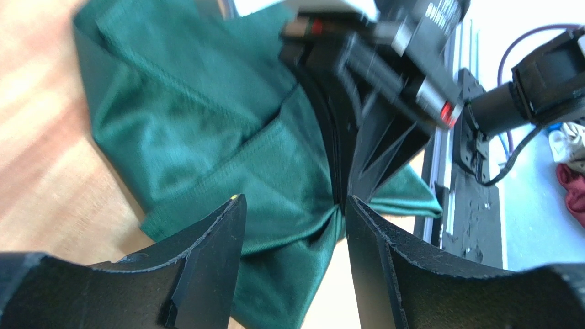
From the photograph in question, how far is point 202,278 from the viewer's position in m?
0.083

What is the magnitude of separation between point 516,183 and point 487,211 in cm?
15.1

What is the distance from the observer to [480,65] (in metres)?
0.543

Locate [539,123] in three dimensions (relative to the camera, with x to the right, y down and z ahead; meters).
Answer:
(0.296, -0.054, 0.358)

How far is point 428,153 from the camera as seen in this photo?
349mm

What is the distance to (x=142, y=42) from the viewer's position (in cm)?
18.5

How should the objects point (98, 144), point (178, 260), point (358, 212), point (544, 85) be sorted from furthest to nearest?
point (544, 85) → point (98, 144) → point (358, 212) → point (178, 260)

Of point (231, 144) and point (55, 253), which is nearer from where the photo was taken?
point (55, 253)

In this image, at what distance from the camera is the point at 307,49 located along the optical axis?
0.495ft

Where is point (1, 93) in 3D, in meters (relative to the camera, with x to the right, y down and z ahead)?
(-0.142, -0.035, 0.141)

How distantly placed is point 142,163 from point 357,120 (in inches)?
4.67

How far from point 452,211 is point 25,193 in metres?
0.363

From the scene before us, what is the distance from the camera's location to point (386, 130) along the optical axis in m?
0.185

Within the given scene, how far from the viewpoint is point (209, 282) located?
3.49 inches

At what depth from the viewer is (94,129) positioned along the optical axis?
15.5 centimetres

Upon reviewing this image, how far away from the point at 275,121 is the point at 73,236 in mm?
137

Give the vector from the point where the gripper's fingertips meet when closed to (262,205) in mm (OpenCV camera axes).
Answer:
(-22, 6, 48)

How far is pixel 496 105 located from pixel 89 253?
1.491ft

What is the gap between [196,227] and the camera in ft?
0.331

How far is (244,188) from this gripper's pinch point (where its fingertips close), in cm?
5.7

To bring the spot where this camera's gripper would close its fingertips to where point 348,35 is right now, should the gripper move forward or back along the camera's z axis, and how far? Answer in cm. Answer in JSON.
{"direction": "back", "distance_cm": 2.2}

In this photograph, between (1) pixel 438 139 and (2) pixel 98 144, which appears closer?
(2) pixel 98 144

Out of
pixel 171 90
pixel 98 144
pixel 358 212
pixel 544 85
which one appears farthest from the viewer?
pixel 544 85

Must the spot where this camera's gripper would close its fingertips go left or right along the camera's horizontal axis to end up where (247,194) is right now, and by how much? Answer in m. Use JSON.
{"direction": "left", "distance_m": 0.032}

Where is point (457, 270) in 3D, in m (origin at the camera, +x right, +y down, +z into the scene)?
(0.034, 0.022, 0.063)

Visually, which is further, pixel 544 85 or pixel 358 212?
pixel 544 85

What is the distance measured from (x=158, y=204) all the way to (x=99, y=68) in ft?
0.273
